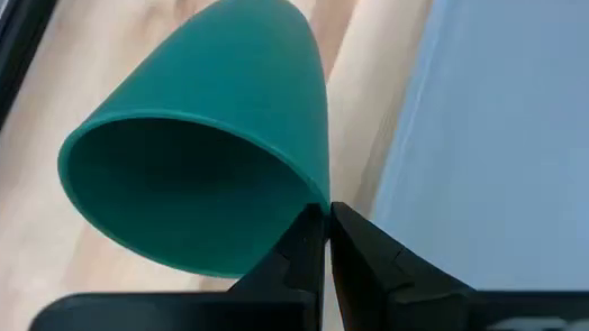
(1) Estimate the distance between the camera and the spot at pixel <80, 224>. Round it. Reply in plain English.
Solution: Roughly 26 centimetres from the viewpoint.
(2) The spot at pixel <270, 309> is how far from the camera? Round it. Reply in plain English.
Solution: The depth is 4 centimetres.
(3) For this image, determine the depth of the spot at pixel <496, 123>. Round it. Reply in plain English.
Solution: Approximately 24 centimetres.
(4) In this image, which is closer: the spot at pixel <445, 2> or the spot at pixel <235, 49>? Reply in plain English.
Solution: It's the spot at pixel <235, 49>.
